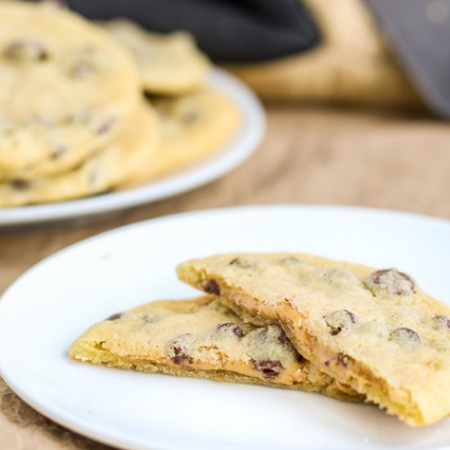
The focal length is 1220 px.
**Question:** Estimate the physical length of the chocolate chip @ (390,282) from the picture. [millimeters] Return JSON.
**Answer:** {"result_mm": 13}

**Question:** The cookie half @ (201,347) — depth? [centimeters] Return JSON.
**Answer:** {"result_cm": 31.1}

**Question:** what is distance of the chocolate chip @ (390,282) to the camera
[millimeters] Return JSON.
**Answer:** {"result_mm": 322}

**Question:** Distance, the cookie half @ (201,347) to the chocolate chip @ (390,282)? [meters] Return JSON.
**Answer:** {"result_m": 0.053}

